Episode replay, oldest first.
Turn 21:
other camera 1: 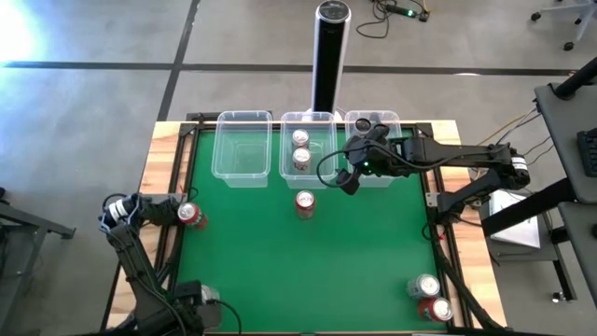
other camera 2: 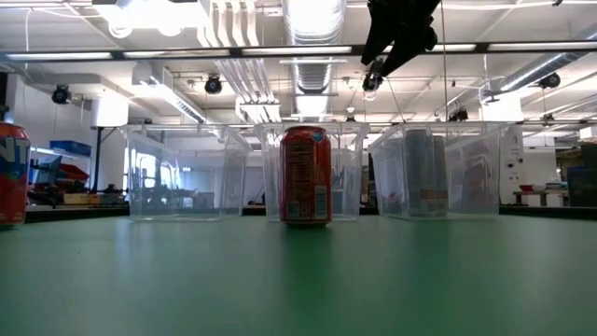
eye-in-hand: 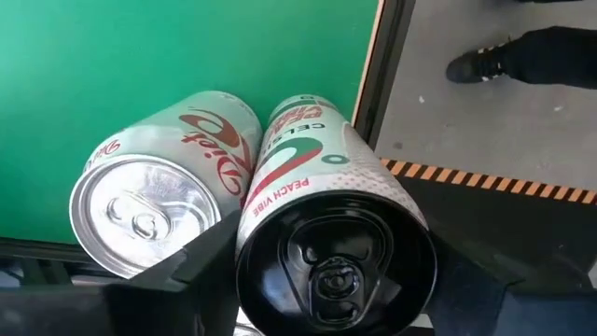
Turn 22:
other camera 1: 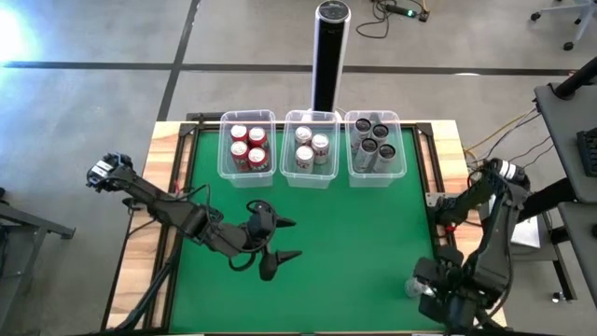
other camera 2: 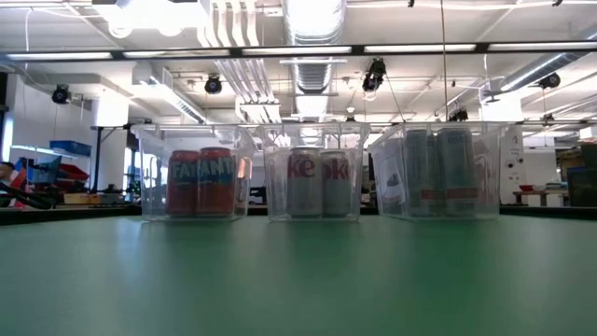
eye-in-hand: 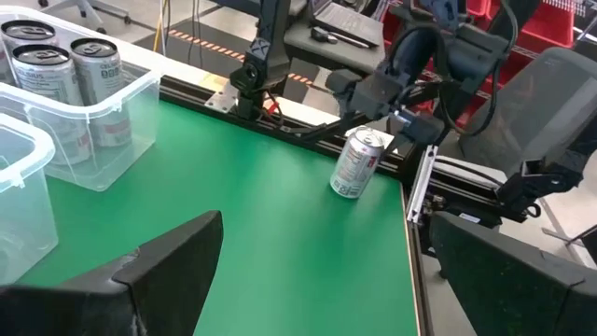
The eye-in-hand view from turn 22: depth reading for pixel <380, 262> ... 18.7 inches
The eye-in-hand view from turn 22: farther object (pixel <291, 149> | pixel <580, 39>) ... Pixel <580, 39>
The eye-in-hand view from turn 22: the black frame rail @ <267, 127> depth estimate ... 24.9 inches
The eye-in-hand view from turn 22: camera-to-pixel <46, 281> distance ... 12.7 inches
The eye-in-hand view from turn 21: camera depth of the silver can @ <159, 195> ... 4.0 inches
